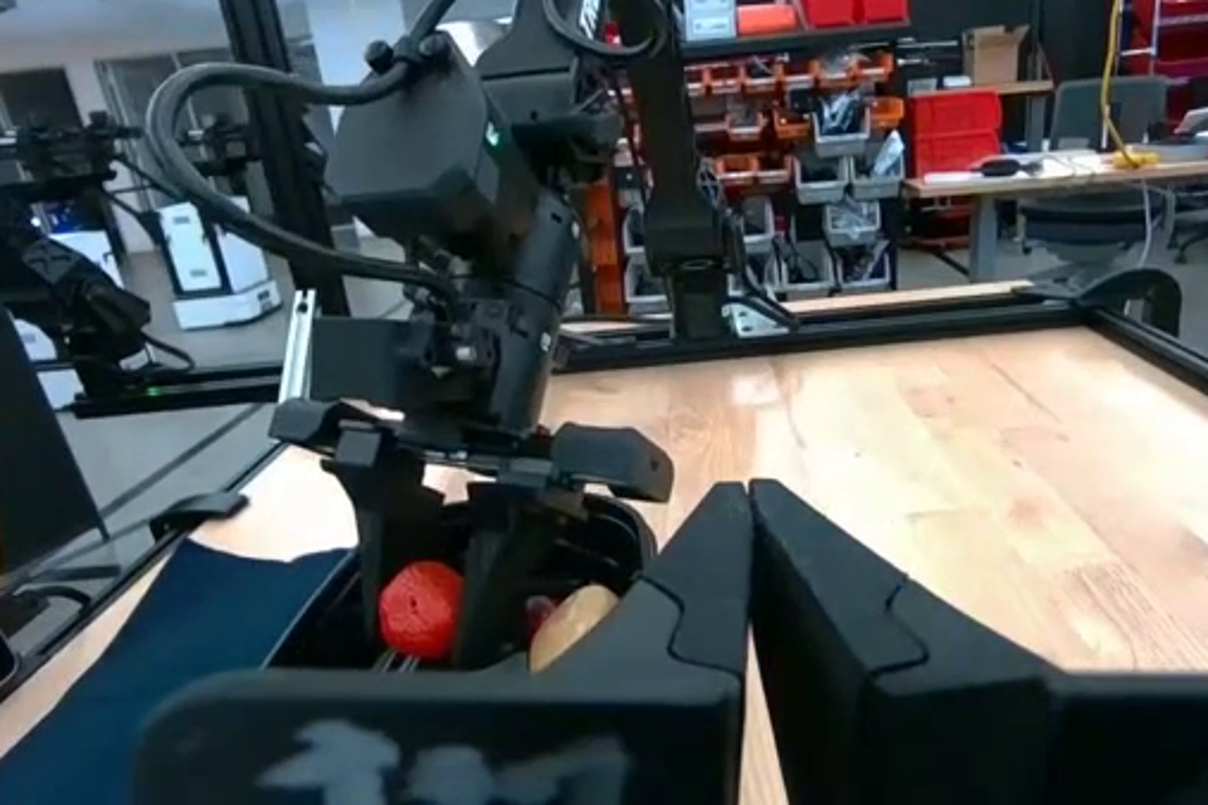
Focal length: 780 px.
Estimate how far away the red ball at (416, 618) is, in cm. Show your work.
True size ≈ 3.6 cm
Opposite edges: (411, 655), (425, 563)
Size in pixels = √((425 - 411)² + (655 - 563)²) = 93 px
Depth = focal length × true size / size in pixels = 780 × 3.6 / 93 = 30.2 cm
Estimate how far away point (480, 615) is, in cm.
30.4
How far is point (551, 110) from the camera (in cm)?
34.9
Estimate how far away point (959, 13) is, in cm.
368.2
